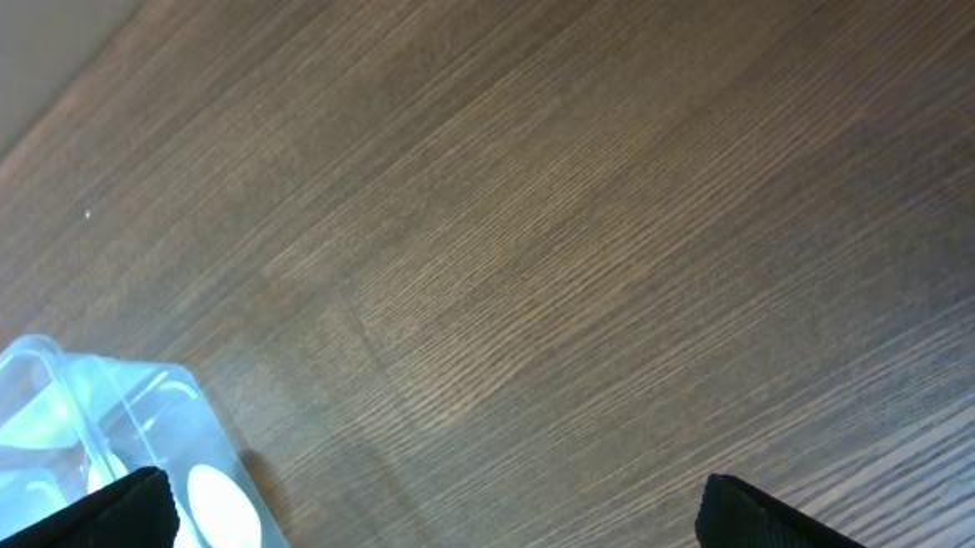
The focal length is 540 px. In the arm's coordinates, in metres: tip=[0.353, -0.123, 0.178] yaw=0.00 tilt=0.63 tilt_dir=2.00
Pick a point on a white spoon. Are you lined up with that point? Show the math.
White spoon: at (224, 510)
Spot straight below the gripper: (546, 418)
Gap right in the image ~ -0.182 m
Gap up in the image ~ -0.057 m
Image right, in the arm's axes = (cos(yaw), sin(yaw)) = (cos(0.00), sin(0.00)) = (1.000, 0.000)
Image up, in the arm's axes = (-sin(yaw), cos(yaw)) = (0.000, 1.000)
Move = gap right * image right + gap up * image up = -0.182 * (1.000, 0.000) + (-0.057) * (0.000, 1.000) = (-0.182, -0.057) m
New position = tip + move = (0.353, -0.123) + (-0.182, -0.057) = (0.171, -0.180) m
Length of the move = sqrt((-0.182)**2 + (-0.057)**2) = 0.191 m
Lined up (within 0.02 m)? 0.191 >= 0.02, so no
